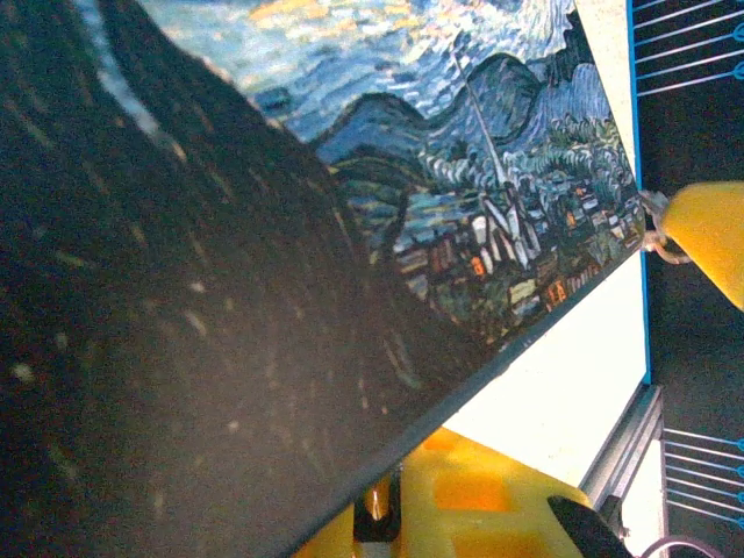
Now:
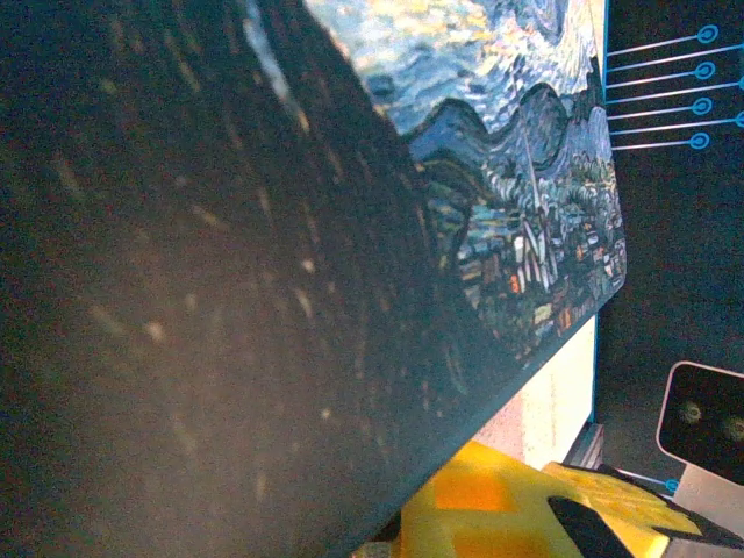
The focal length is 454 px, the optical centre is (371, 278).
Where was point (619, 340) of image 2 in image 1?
[670, 295]
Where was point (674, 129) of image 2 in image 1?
[712, 62]
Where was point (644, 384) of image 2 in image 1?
[703, 339]
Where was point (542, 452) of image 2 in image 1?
[590, 412]
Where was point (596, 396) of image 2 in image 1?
[651, 356]
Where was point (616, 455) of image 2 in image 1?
[679, 416]
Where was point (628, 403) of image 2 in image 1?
[687, 361]
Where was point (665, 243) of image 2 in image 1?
hidden
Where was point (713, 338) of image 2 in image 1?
out of view
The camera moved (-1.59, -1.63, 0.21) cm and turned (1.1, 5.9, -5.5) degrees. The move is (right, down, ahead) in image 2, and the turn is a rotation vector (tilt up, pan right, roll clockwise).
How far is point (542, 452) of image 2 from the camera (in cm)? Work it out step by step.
Same point in image 1: (590, 412)
Lens distortion: small
With the camera's turn undone = (590, 412) rotated by (-1.1, -5.9, 5.5) degrees = (523, 433)
Shift in x = 523 - 542 = -19 px
Pixels from centre = 523 - 371 = 152 px
Depth = (focal length × move right - pixels from centre × move ahead) / shift = (454 × (-1.59) - 152 × 0.21) / (-19) = (-721.86 - 31.92) / (-19) = -753.78 / (-19) = 39.7 cm
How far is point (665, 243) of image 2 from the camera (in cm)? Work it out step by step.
Same point in image 1: hidden, so can't triangulate
Depth by eye ≈ 53.8 cm
